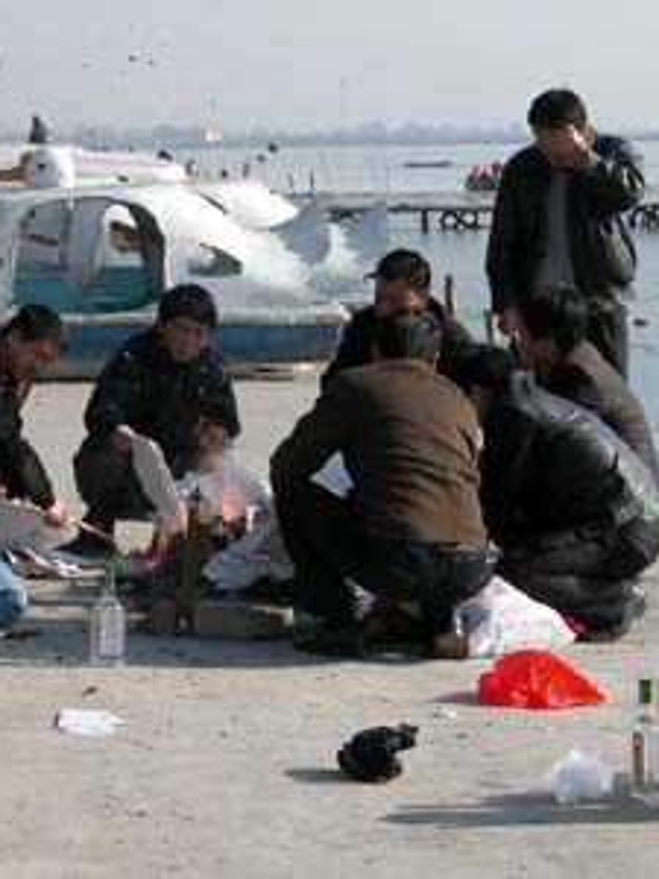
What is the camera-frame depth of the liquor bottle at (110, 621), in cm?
826.6
